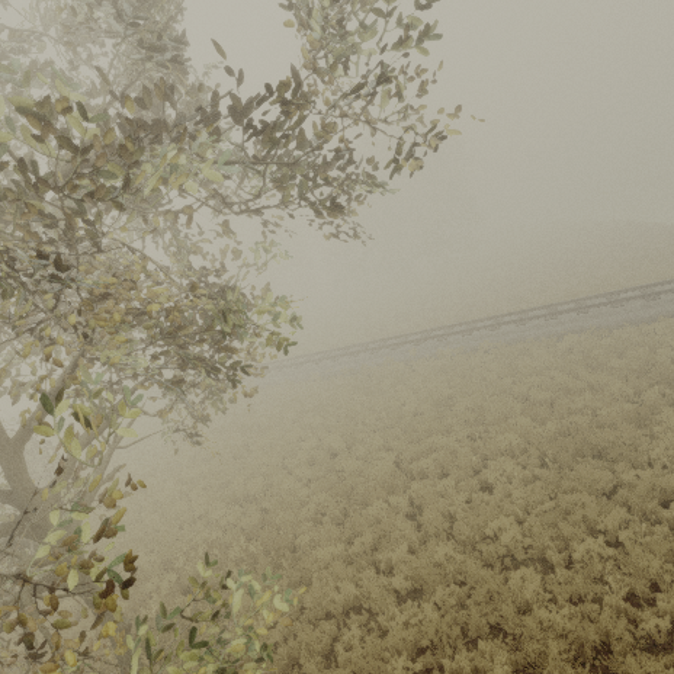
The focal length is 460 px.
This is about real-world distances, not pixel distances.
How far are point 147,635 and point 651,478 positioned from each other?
31.3 feet

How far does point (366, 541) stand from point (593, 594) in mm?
4227

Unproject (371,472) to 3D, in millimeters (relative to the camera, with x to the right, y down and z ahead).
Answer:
(942, 3934, 13315)

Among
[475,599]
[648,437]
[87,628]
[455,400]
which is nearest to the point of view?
[475,599]

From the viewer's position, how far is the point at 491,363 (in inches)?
737

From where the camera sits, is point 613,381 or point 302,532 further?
point 613,381

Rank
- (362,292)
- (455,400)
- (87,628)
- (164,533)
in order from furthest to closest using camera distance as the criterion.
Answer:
(362,292), (455,400), (164,533), (87,628)

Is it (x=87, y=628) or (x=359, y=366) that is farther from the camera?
(x=359, y=366)

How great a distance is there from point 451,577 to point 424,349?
1527cm

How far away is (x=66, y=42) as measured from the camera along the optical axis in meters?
6.68

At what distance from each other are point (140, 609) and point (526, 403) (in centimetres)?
1206

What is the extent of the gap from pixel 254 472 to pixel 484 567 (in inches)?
350

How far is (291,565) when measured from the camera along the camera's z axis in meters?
9.95

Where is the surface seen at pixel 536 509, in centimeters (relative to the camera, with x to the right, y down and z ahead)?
(417, 365, 1000)

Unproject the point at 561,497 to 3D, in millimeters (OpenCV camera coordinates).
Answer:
(4772, 3470, 10224)

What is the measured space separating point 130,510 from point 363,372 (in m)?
12.4

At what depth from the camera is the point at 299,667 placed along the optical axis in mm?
8036

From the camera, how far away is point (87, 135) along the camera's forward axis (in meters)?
3.72

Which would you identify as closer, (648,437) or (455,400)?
(648,437)

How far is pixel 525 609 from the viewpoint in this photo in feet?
26.3

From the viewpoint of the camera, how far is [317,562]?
9980mm
